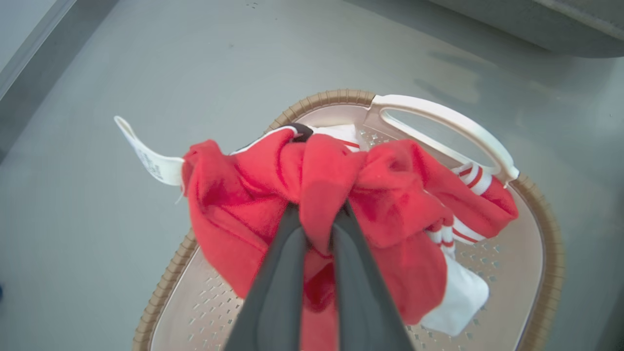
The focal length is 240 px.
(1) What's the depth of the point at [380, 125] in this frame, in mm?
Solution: 180
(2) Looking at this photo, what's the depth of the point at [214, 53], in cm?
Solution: 35.2
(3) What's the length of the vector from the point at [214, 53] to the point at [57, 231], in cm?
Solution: 32.8
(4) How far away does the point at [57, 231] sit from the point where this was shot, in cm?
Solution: 30.6
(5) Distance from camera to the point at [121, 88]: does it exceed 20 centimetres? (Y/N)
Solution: Y.
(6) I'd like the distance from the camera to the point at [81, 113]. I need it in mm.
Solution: 342
